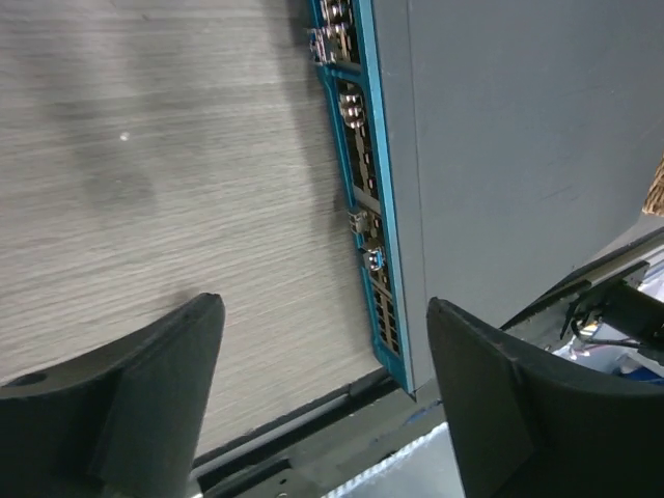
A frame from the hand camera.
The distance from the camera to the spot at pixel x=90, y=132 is 15.1 centimetres.
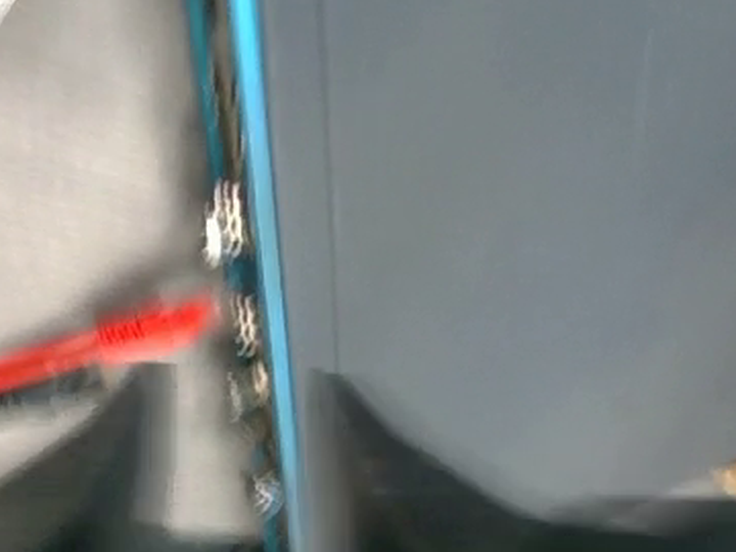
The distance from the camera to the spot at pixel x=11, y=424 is 25.1 centimetres.
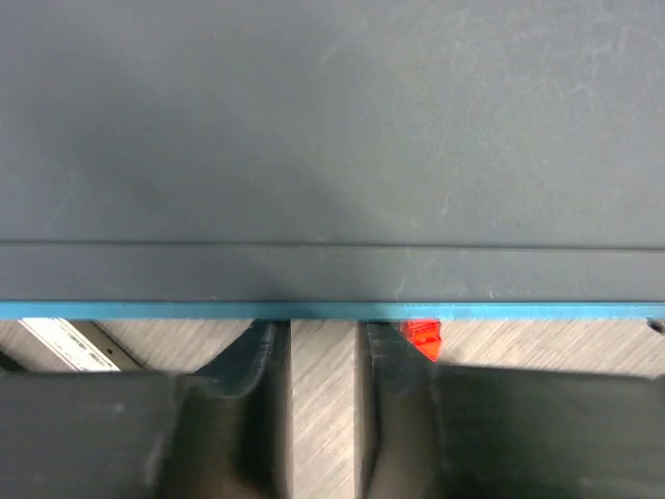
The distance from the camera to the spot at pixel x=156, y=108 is 10.9 centimetres.
